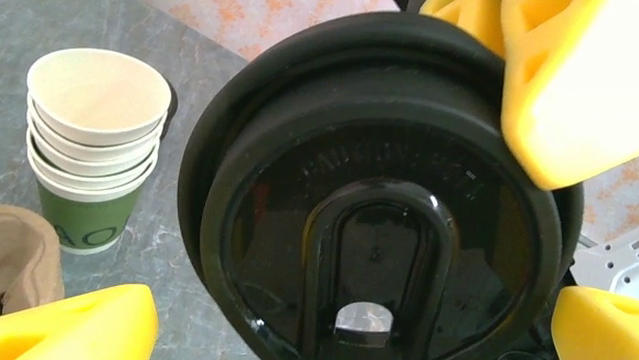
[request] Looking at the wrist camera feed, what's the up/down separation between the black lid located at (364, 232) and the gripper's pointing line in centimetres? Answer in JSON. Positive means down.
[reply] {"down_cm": -2}
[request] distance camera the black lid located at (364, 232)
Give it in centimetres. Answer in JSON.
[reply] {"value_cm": 9}
